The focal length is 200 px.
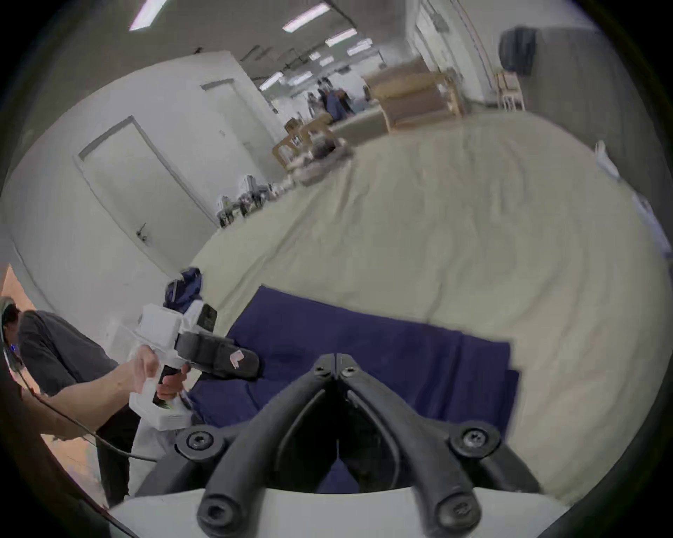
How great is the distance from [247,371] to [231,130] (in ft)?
11.008

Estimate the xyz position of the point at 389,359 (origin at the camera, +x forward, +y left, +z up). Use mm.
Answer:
(189, -55, -93)

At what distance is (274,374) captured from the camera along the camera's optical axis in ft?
0.783

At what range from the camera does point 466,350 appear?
155 mm

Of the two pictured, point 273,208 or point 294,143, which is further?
point 294,143

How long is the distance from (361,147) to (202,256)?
1018 millimetres

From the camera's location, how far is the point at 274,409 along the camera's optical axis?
2.43 inches

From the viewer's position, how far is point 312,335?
0.255 meters

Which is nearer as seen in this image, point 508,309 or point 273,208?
point 508,309

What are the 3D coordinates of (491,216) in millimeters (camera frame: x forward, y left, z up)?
(234, -233, 80)

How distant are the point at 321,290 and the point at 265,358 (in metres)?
0.134

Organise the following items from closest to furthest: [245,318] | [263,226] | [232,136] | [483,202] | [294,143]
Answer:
[483,202] → [245,318] → [263,226] → [294,143] → [232,136]

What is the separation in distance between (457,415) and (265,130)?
3991mm

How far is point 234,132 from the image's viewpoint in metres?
2.303

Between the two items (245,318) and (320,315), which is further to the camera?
(245,318)

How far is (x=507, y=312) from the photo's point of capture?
154mm

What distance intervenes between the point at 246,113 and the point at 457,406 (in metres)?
3.952

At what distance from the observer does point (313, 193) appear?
2.045 feet

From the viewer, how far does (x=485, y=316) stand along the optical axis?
167 millimetres

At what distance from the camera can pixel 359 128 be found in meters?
1.614

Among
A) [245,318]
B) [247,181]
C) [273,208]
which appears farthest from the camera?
[247,181]

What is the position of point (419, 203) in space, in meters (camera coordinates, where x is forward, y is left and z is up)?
(0.332, -0.151, 0.121)

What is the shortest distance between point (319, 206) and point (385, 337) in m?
0.408
